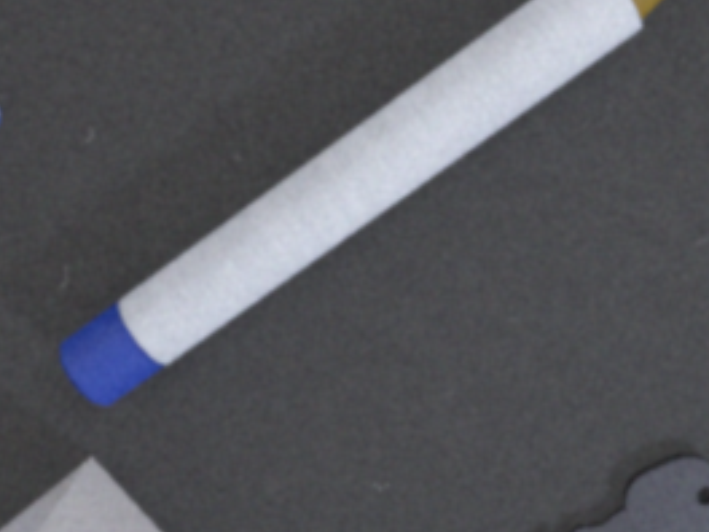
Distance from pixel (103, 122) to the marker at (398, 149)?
5.5 cm
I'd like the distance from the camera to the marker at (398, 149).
Approximately 19.5 cm.
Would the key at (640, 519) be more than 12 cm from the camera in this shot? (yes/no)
yes
